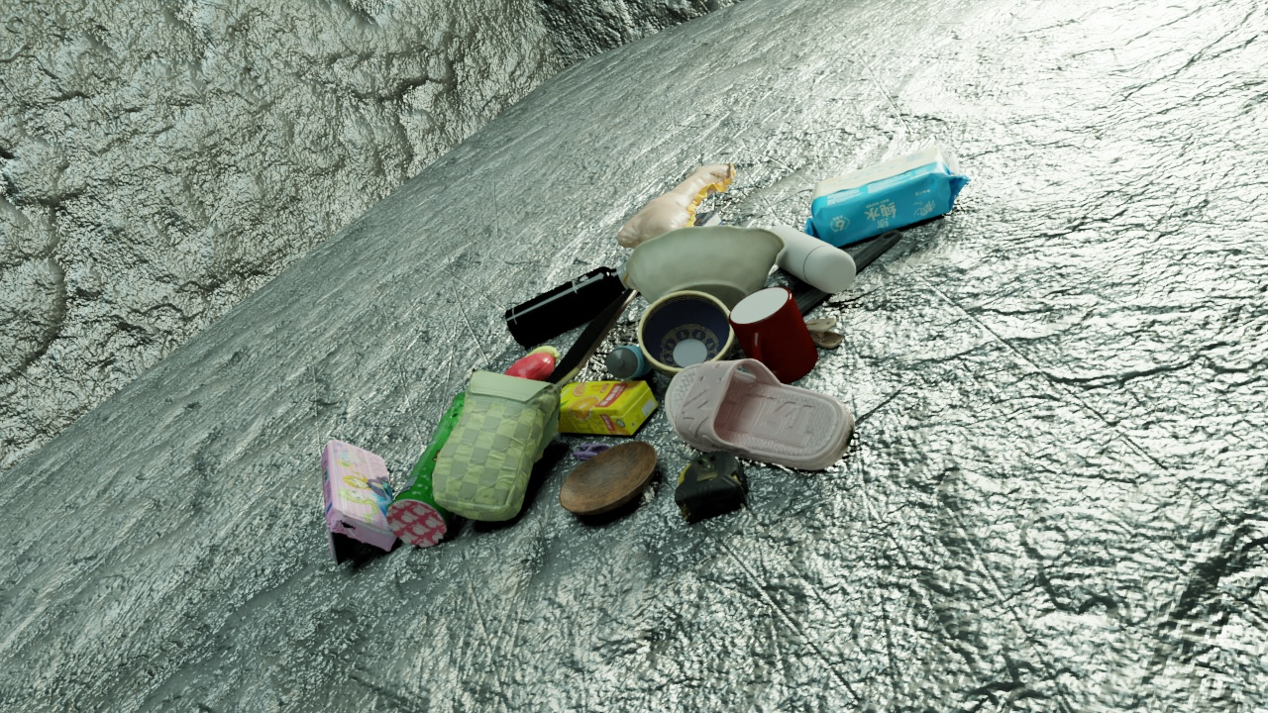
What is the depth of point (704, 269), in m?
1.107
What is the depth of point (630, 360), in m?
1.070
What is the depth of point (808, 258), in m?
1.092
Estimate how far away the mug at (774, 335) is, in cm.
97.9
